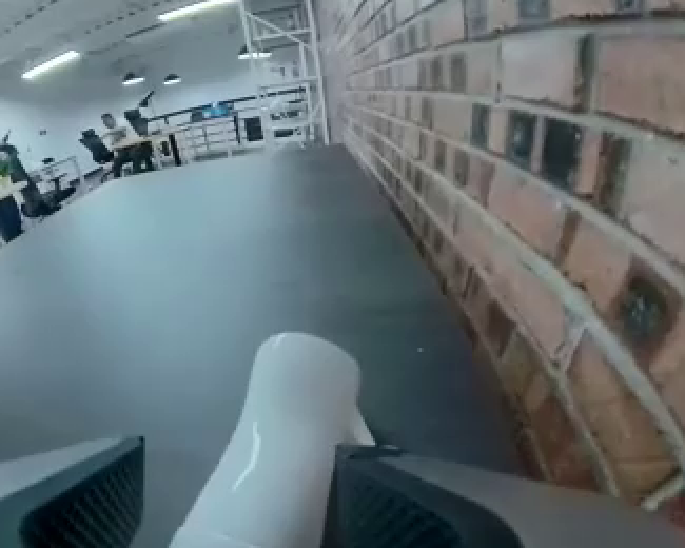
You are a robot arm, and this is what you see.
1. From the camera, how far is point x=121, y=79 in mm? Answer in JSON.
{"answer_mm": 4050}
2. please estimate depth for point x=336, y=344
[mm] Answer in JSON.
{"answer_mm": 229}
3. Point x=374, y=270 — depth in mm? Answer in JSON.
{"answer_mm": 321}
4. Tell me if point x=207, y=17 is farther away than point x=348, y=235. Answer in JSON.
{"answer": true}
